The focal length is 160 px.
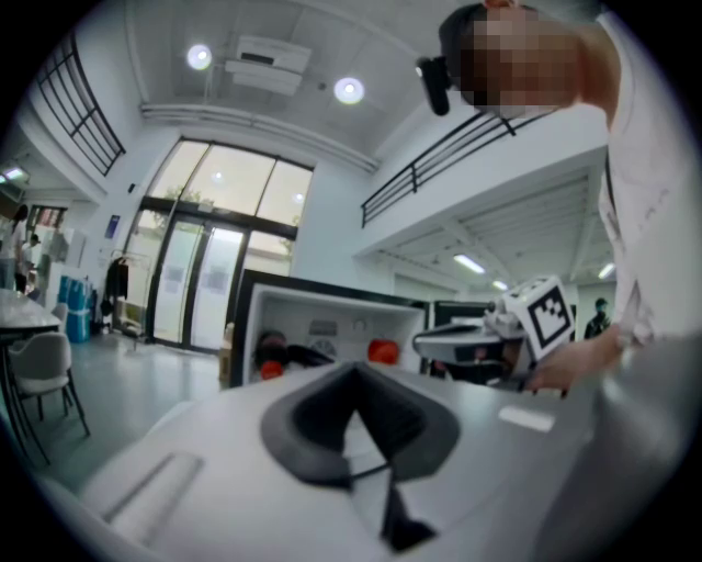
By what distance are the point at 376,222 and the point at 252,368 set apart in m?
3.09

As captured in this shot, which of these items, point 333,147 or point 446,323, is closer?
point 446,323

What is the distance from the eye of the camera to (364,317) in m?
0.55

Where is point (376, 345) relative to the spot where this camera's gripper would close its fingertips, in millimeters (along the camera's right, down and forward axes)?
(54, 108, 284)

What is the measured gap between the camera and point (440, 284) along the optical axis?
15.178 feet

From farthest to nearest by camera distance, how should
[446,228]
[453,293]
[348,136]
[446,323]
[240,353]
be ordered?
[453,293]
[348,136]
[446,228]
[446,323]
[240,353]

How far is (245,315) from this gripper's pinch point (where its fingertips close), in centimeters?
20.5

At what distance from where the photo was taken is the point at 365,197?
3725 mm

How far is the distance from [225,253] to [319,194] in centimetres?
220.1

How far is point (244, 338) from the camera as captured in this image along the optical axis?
21.8cm

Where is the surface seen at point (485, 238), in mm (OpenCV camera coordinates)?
(2333, -735, 2394)

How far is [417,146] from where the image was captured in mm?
2376

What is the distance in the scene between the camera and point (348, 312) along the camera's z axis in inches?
20.60

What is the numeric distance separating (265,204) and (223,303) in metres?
2.09

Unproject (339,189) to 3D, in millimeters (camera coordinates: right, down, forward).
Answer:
(-283, -2059, 3444)

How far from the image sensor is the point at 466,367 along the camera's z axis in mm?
186

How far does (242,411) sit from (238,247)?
3.48 metres

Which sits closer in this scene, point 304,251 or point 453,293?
point 304,251

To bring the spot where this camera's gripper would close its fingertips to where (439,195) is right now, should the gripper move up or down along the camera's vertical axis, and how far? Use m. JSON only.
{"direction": "up", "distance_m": 1.079}

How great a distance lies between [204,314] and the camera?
2335 millimetres

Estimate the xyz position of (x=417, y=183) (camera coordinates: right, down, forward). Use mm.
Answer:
(992, -1473, 2211)

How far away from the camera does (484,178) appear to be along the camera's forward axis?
47.68 inches

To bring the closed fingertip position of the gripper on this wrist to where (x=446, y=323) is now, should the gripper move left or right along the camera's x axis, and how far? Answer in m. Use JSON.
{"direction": "right", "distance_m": 0.207}

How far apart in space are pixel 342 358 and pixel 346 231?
3195 mm

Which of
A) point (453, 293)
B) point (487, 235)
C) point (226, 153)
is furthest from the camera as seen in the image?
point (453, 293)

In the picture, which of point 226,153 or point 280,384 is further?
point 226,153

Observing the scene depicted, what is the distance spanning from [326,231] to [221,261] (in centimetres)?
209.7
